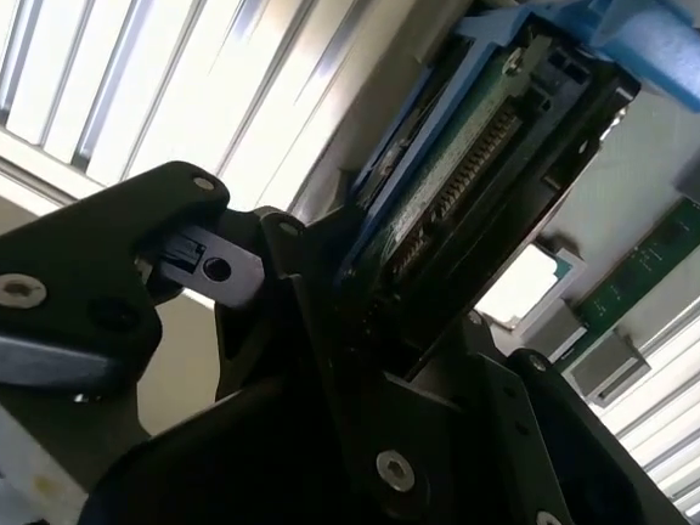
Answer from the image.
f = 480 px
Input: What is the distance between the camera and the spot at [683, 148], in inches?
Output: 8.5 in
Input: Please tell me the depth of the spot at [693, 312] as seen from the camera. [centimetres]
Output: 26.5 cm
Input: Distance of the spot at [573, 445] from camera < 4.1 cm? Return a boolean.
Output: False
